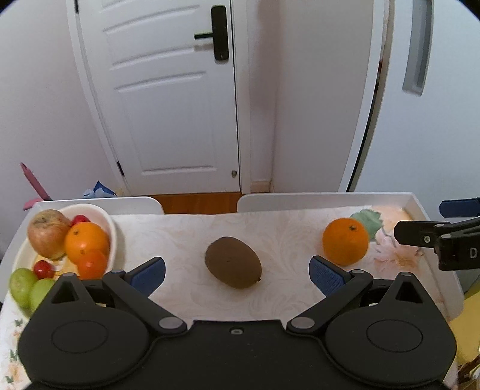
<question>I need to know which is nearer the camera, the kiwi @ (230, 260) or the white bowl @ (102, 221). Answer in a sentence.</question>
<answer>Of the kiwi @ (230, 260) and the white bowl @ (102, 221), the shallower in depth is the kiwi.</answer>
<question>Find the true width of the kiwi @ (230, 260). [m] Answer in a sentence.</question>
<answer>The real width of the kiwi @ (230, 260) is roughly 0.065 m.</answer>
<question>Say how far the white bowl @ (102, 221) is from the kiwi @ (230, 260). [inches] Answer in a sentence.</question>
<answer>The real-world distance between the white bowl @ (102, 221) and the kiwi @ (230, 260) is approximately 7.6 in.</answer>
